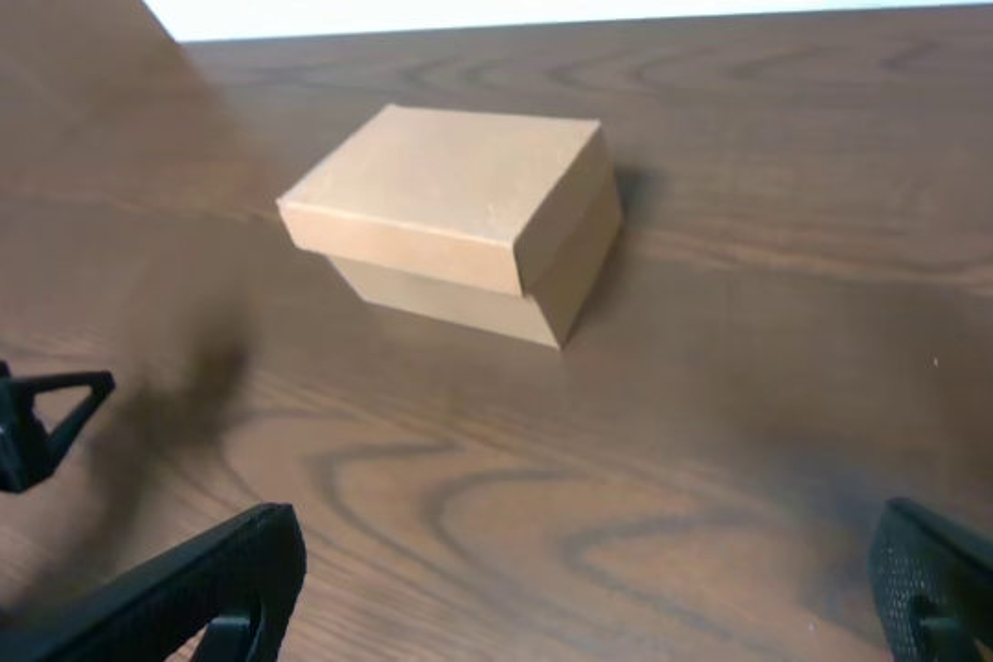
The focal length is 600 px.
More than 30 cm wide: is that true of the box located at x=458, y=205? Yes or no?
no
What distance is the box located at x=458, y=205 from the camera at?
37.7 cm from the camera.
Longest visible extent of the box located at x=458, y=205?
It's about 22.4 cm long.
